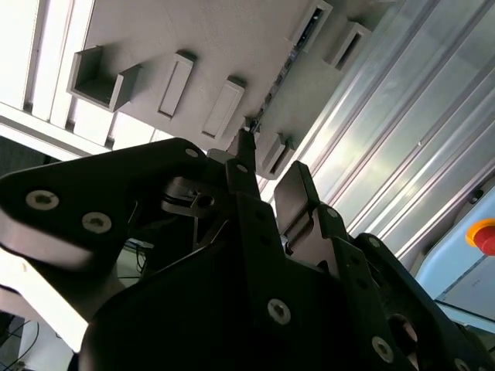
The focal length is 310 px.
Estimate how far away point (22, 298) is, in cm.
7.6
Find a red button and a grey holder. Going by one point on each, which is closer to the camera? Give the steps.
Red button: pixel (485, 236), depth ≈ 29.8 cm
Grey holder: pixel (90, 86), depth ≈ 25.2 cm
Depths: 25.2 < 29.8
Answer: grey holder
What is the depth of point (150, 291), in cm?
6.2
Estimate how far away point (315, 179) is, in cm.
32.5
